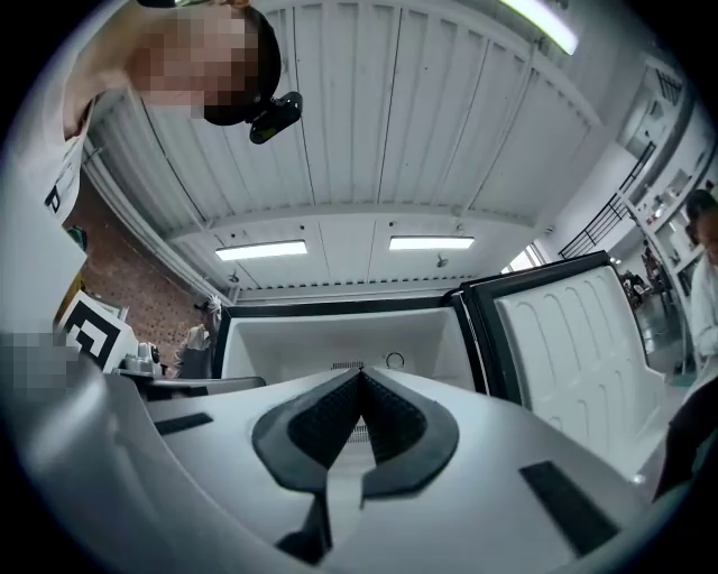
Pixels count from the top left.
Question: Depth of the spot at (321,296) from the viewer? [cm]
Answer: 335.8 cm

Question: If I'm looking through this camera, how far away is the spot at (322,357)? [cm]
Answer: 38.0 cm

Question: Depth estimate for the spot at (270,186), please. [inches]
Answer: 59.3 in

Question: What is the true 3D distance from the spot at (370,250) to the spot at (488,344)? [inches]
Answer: 97.0 in

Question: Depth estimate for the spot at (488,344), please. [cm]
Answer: 19.1 cm

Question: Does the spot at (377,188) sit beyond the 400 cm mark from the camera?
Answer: No

